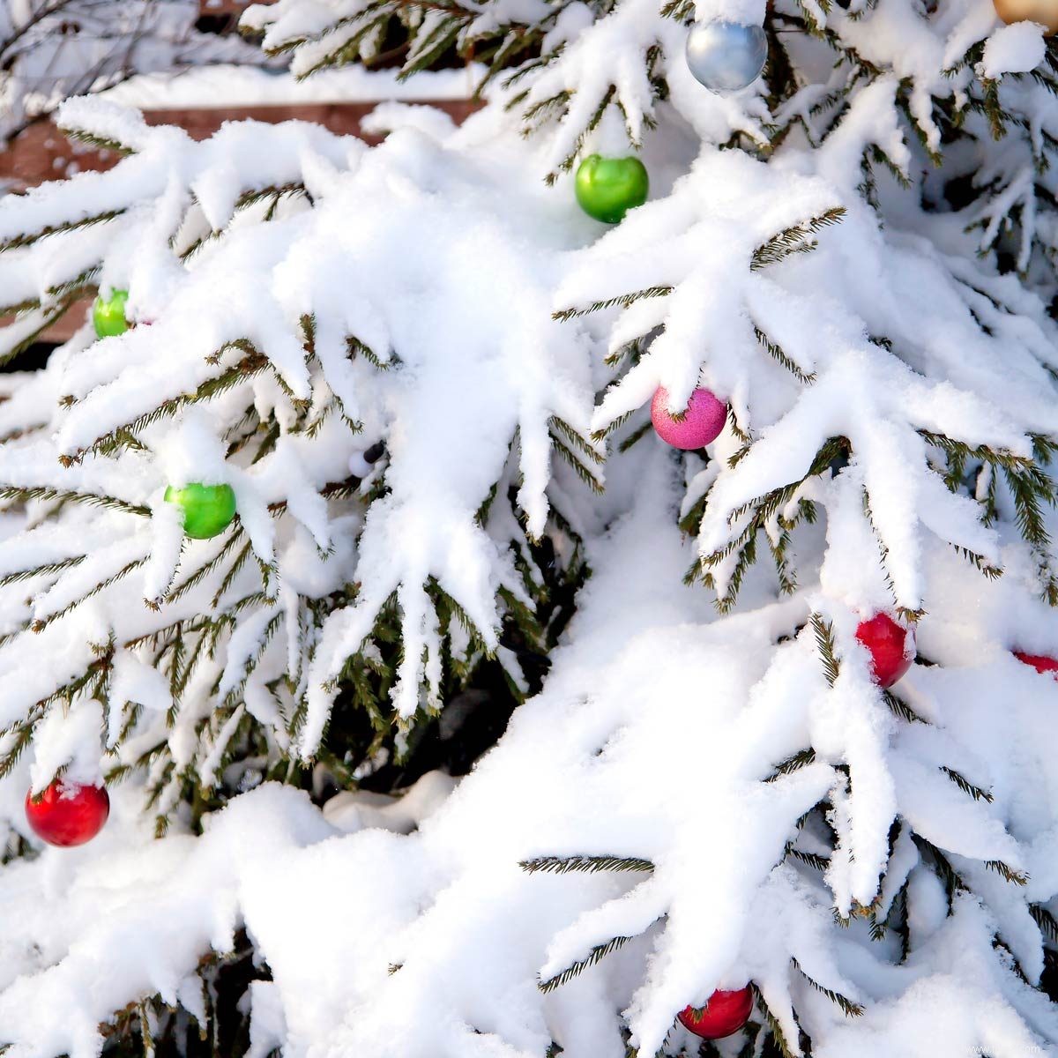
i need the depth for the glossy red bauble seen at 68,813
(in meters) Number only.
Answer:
1.147
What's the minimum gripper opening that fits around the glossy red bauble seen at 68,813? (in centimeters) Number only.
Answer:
5.6
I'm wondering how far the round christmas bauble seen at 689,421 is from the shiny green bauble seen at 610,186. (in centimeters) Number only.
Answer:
25.9
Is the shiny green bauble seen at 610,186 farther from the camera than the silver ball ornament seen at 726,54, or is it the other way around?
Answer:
shiny green bauble
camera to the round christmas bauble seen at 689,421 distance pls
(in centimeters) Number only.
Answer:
97.3
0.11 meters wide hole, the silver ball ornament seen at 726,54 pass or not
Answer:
Yes.
